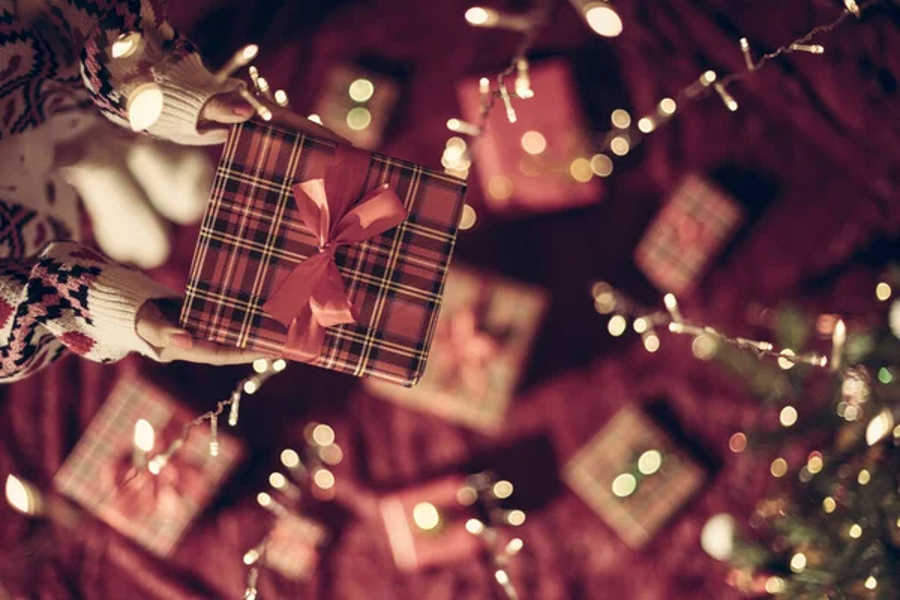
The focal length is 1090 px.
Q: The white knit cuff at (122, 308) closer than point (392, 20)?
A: yes
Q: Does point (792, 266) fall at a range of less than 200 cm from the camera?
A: yes
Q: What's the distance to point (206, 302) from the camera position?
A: about 93.3 cm
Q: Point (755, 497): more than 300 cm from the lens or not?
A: no
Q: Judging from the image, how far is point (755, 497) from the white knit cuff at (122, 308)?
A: about 77.8 cm
